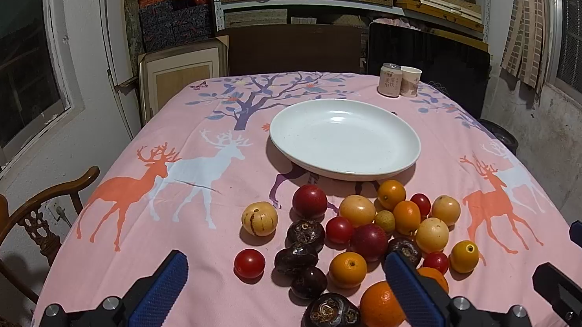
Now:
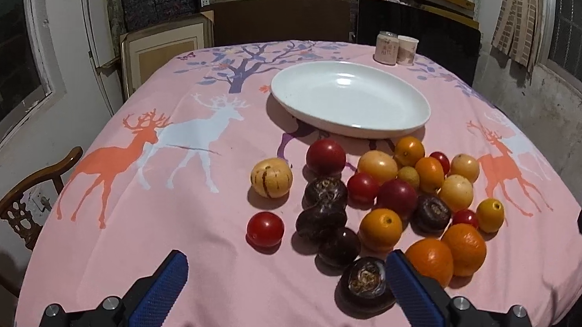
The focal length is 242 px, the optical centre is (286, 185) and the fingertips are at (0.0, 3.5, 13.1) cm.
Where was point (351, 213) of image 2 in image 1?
[325, 253]
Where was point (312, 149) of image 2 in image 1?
[297, 194]
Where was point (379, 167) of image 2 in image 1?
[357, 212]
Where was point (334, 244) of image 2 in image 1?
[302, 282]
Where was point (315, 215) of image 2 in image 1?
[287, 257]
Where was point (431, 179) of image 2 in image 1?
[406, 223]
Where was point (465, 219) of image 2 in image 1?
[434, 261]
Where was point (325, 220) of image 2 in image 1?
[296, 261]
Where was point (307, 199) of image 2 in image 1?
[288, 239]
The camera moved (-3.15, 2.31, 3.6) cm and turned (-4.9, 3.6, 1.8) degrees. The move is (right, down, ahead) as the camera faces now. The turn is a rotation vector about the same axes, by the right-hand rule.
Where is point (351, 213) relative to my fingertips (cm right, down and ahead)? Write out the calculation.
In image 1: (325, 253)
Lens distortion: small
With the camera's turn undone = (325, 253) rotated by (4.9, -3.6, -1.8) degrees = (311, 230)
Parallax in x = 311 - 351 = -40 px
Pixels from centre = 311 - 286 = 25 px
Depth = (focal length · move right - pixels from centre · move ahead) / parallax = (242 · (-3.15) - 25 · 3.6) / (-40) = (-762.3 - 90) / (-40) = -852.3 / (-40) = 21.3 cm
Right of the camera ≈ 5.9 cm
Down from the camera ≈ 2.5 cm
Offset = (right, down, depth) - fingertips = (5.9, 2.5, 21.3) - (0.0, 3.5, 13.1) = (5.9, -1.0, 8.2) cm
Would the fingertips close on that exact spot? no
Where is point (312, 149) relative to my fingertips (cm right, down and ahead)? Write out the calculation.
In image 1: (297, 194)
Lens distortion: small
With the camera's turn undone = (297, 194) rotated by (4.9, -3.6, -1.8) degrees = (282, 173)
Parallax in x = 282 - 312 = -30 px
Pixels from centre = 282 - 286 = -4 px
Depth = (focal length · move right - pixels from centre · move ahead) / parallax = (242 · (-3.15) - (-4) · 3.6) / (-30) = (-762.3 - (-14.4)) / (-30) = -747.9 / (-30) = 24.9 cm
Right of the camera = (x - centre x) · depth / focal length = (312 - 286) · 24.9 / 242 = 2.7 cm
Down from the camera = (y - centre y) · depth / focal length = (149 - 185) · 24.9 / 242 = -3.7 cm
Offset = (right, down, depth) - fingertips = (2.7, -3.7, 24.9) - (0.0, 3.5, 13.1) = (2.7, -7.2, 11.8) cm
Would the fingertips close on that exact spot? no
